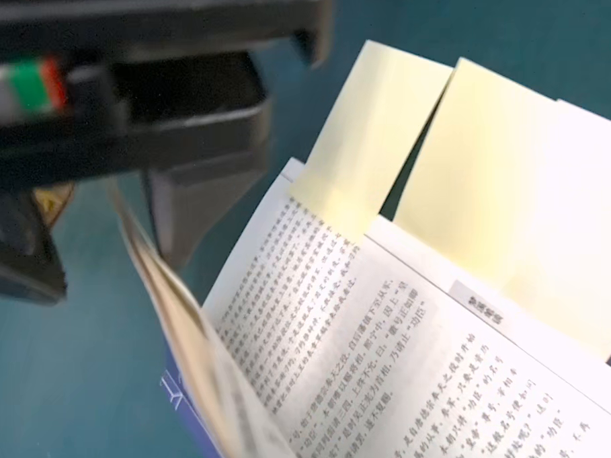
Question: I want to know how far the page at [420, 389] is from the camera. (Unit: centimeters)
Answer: 16.4 cm.

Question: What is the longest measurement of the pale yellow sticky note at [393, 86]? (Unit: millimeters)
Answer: 80 mm.

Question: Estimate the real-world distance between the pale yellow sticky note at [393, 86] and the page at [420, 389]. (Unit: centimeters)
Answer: 12.0 cm.

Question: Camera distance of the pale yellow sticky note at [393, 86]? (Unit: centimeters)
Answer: 20.2 cm.

